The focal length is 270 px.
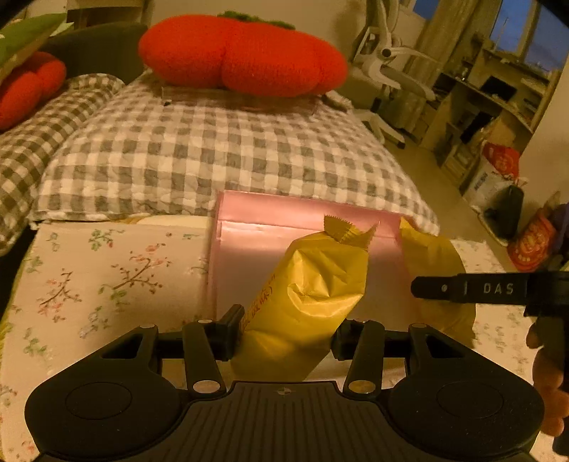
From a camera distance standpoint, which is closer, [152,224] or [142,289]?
[142,289]

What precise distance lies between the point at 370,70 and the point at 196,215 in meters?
1.356

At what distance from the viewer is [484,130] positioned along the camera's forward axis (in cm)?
120.8

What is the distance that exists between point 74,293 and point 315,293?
218 millimetres

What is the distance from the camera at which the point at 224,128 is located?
11.56 inches

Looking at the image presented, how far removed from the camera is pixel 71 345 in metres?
0.153

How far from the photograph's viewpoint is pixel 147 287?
0.213 metres

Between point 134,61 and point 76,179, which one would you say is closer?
point 76,179

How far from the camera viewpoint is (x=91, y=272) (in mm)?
201

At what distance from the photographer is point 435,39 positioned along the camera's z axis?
1.315m

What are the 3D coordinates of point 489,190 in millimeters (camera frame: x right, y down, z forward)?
(1236, -331, 1231)

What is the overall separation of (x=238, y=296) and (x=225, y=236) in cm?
7.3

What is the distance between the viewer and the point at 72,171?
0.684 ft

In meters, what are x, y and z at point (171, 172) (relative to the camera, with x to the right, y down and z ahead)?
(-0.118, -0.075, 0.252)

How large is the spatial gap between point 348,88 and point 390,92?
0.624 metres

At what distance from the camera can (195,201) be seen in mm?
273

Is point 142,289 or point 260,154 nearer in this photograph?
point 142,289

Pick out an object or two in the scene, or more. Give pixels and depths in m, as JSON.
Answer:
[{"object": "crumpled yellow snack packet", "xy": [313, 284], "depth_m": 0.103}, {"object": "pink box", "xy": [306, 217], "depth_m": 0.305}]
